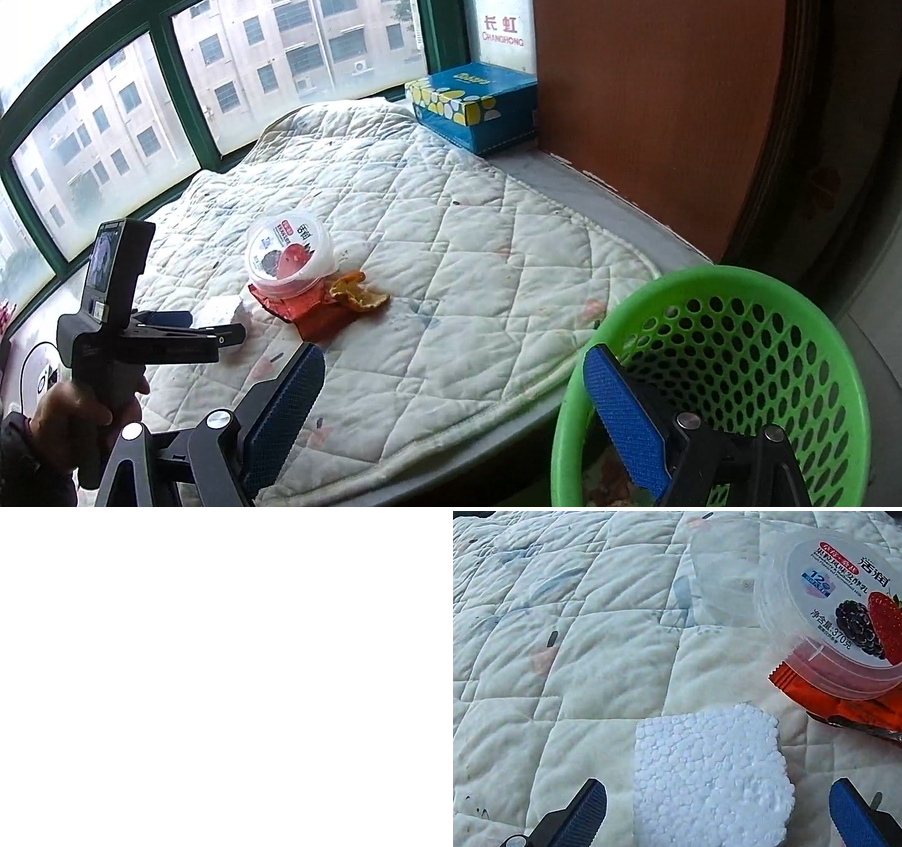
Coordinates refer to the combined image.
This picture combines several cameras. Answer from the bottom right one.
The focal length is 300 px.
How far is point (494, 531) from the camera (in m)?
0.246
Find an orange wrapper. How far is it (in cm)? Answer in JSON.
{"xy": [885, 711], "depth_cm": 12.5}
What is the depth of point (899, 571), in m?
0.222
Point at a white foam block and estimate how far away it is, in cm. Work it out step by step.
Position in the image: (713, 782)
Edges: (633, 783), (790, 783)
Size in pixels = 790 - 633 = 157 px
Real size: about 6.2 cm
Depth = focal length * real size / size in pixels = 300 * 6.2 / 157 = 11.8 cm
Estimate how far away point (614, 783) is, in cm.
13.7
